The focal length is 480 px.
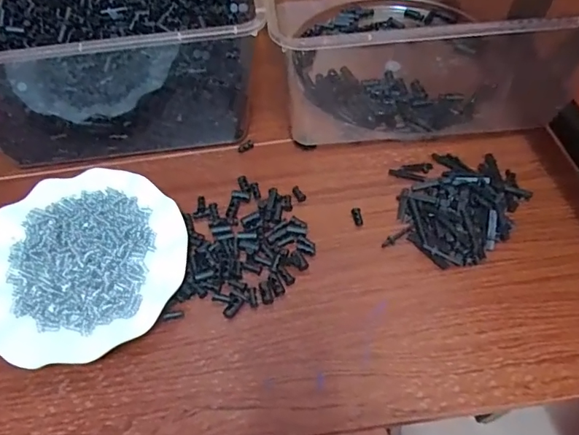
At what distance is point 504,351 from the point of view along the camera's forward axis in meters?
0.379

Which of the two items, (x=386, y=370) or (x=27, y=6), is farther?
(x=27, y=6)

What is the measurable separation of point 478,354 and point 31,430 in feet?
1.110

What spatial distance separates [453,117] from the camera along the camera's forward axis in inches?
20.05

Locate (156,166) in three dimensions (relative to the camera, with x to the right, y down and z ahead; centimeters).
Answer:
(-13.6, -5.2, 47.2)

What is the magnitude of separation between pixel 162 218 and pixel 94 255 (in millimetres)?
67

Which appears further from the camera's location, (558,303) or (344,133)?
(344,133)

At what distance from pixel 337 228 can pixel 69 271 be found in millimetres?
235

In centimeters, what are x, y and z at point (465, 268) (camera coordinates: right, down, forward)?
(14.6, 4.3, 41.8)

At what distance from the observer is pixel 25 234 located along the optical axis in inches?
15.91

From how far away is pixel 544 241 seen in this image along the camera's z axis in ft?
1.413

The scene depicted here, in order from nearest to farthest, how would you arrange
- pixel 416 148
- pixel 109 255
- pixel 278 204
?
pixel 109 255 → pixel 278 204 → pixel 416 148

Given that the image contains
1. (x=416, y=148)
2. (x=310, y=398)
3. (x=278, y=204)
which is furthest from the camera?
(x=416, y=148)

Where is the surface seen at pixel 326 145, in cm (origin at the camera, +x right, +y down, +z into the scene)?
(3.5, -7.2, 49.0)

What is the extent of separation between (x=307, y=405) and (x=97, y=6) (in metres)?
0.464

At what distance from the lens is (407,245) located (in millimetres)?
431

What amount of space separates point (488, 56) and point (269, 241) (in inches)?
13.95

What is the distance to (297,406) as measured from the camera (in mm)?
349

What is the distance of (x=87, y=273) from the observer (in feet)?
1.256

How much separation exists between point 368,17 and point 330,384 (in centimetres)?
45.2

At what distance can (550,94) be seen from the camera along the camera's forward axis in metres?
0.533

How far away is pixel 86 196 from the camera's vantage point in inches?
16.83

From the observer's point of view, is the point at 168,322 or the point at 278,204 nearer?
the point at 168,322
